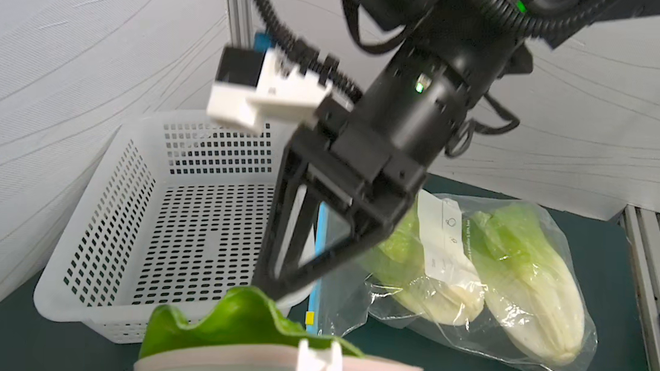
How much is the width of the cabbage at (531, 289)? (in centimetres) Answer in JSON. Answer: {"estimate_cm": 10}
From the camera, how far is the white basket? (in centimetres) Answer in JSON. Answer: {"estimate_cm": 57}
